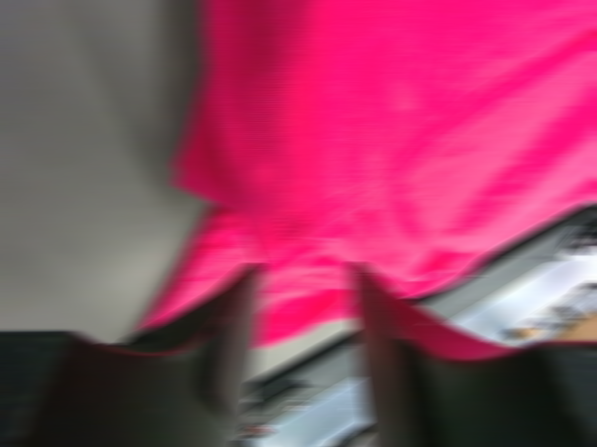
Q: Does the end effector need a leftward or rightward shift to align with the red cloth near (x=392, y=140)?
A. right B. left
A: A. right
